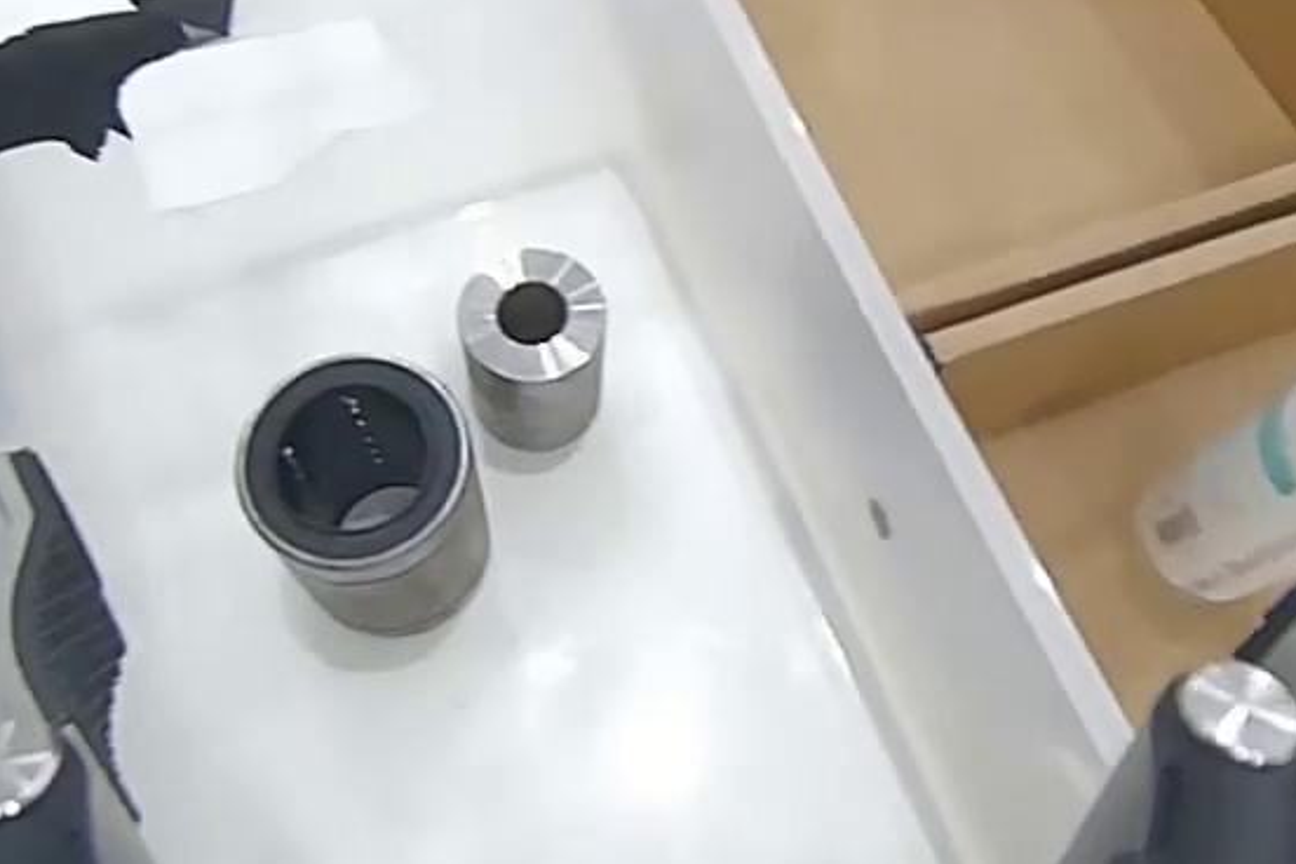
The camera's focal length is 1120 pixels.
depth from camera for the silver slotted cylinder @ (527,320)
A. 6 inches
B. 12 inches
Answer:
B. 12 inches
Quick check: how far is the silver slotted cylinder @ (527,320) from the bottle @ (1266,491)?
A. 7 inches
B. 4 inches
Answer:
A. 7 inches
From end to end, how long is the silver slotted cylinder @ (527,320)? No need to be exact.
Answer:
2 inches.
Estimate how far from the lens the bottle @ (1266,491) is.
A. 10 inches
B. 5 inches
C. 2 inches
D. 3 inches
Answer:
A. 10 inches
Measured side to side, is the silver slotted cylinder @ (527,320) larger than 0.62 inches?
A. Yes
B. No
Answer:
A. Yes
